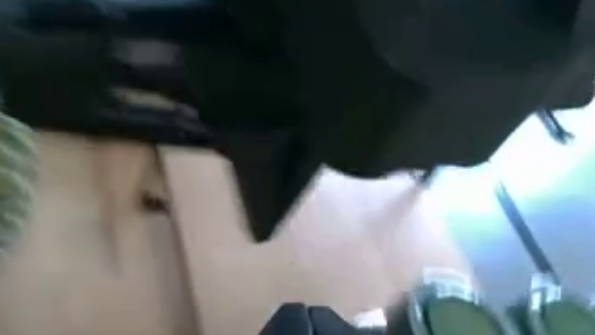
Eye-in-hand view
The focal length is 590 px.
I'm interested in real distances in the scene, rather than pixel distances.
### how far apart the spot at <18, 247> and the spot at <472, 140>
Approximately 10.0 in.

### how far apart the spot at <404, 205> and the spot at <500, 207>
Approximately 74.4 in.

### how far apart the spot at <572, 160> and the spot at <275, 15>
Approximately 112.7 in.

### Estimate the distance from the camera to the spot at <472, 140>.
Approximately 5.1 in.

